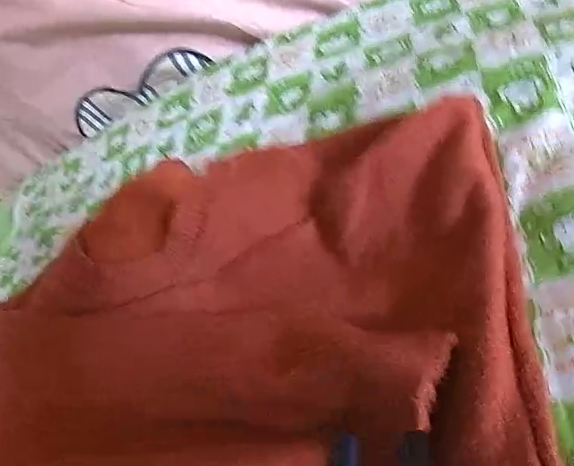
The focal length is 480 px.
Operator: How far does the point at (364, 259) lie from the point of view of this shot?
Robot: about 0.221 m
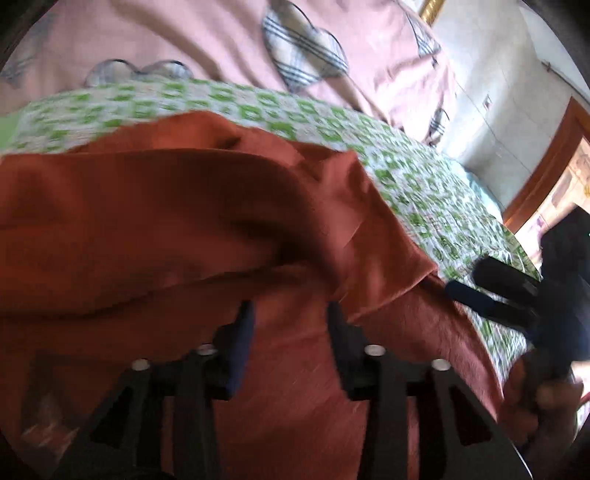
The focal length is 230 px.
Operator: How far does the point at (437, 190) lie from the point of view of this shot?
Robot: about 0.394 m
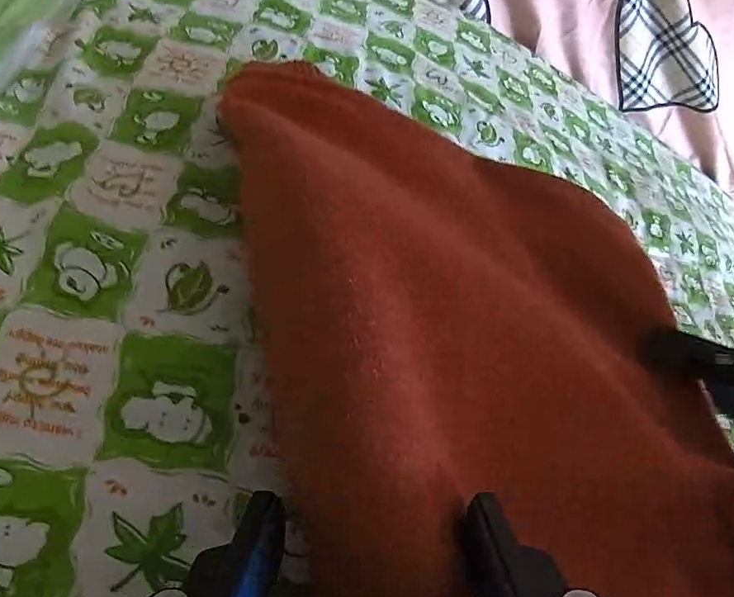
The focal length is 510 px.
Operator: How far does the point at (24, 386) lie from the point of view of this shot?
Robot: about 0.124 m
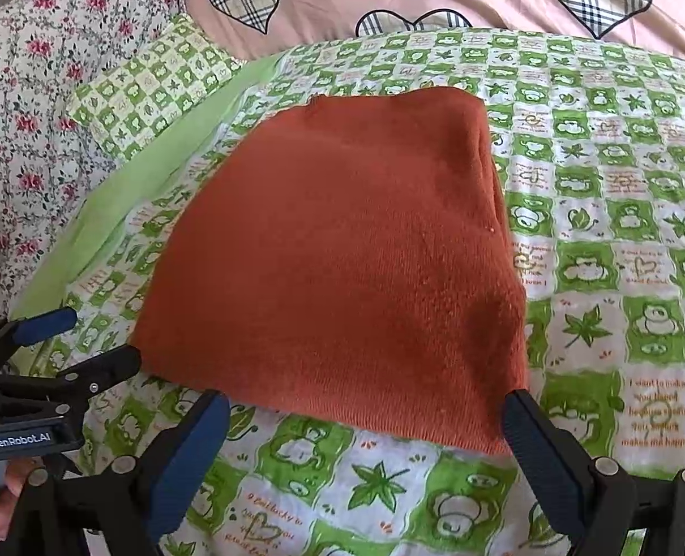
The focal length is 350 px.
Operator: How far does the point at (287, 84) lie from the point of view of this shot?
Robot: about 0.478 m
